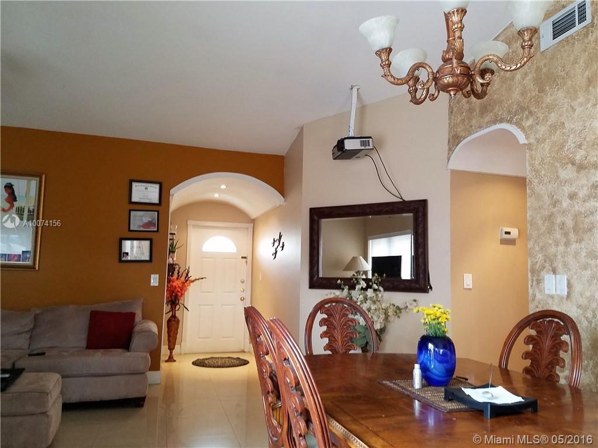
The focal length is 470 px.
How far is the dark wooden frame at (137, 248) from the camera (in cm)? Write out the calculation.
Endpoints: (118, 250), (152, 250)
Actual size ≈ 39.1 cm
Size in pixels = 152 − 118 = 34 px
Distance from the camera = focal length × actual size ÷ size in pixels = 470 × 39.1 ÷ 34 = 540.5 cm
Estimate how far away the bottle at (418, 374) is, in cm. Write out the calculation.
Endpoints: (417, 363), (416, 389)
Actual size ≈ 12.2 cm
Size in pixels = √((417 − 416)² + (389 − 363)²) = 26 px
Distance from the camera = focal length × actual size ÷ size in pixels = 470 × 12.2 ÷ 26 = 220.5 cm
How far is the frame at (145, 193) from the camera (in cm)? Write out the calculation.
Endpoints: (128, 193), (161, 193)
Actual size ≈ 38.8 cm
Size in pixels = 161 − 128 = 33 px
Distance from the camera = focal length × actual size ÷ size in pixels = 470 × 38.8 ÷ 33 = 552.6 cm
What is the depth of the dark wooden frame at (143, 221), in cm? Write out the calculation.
Endpoints: (128, 220), (158, 220)
Actual size ≈ 35.7 cm
Size in pixels = 158 − 128 = 30 px
Distance from the camera = focal length × actual size ÷ size in pixels = 470 × 35.7 ÷ 30 = 559.3 cm
